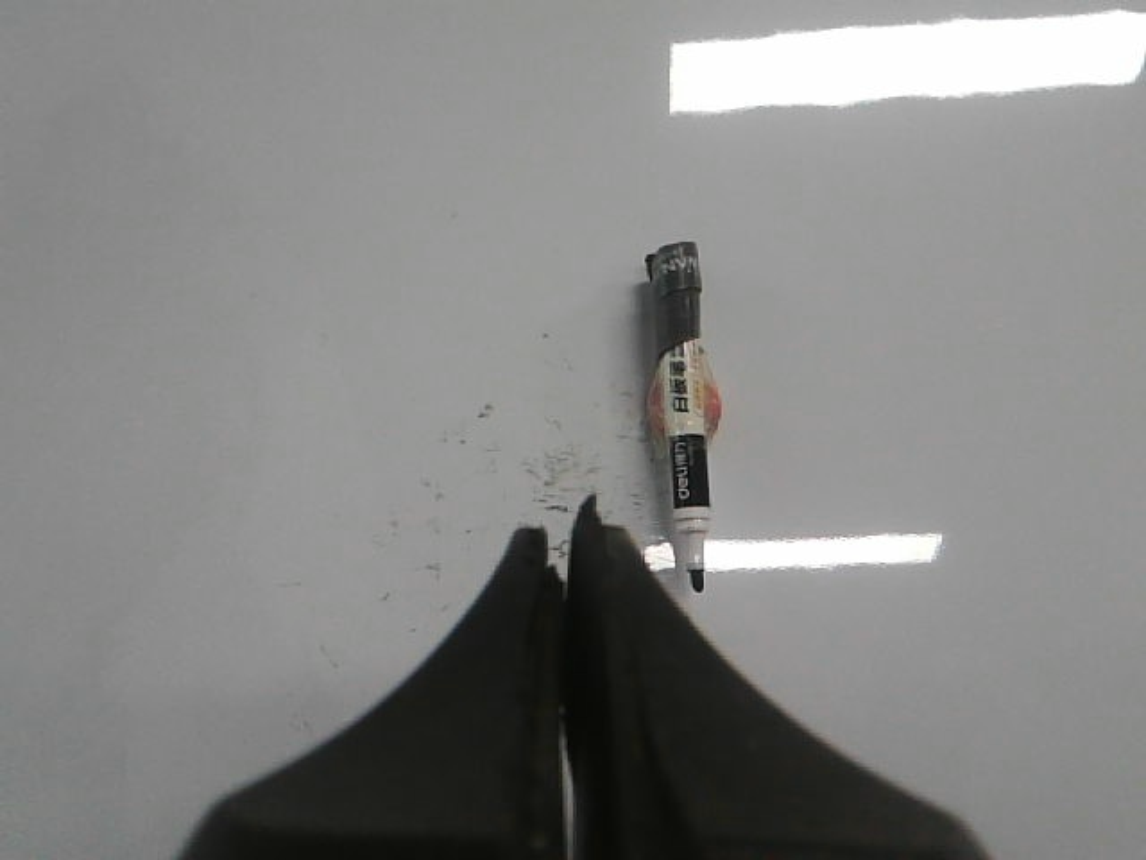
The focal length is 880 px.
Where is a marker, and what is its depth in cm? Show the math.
Pixel: (683, 395)
Edge pixels: (681, 242), (688, 574)
Size in the image = √((688 - 681)² + (574 - 242)²) = 332 px
Real size ≈ 12.8 cm
Depth = focal length · real size / size in the image = 880 · 12.8 / 332 = 33.9 cm
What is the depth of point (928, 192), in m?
0.38
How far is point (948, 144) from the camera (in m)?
0.39
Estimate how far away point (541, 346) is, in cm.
37.2
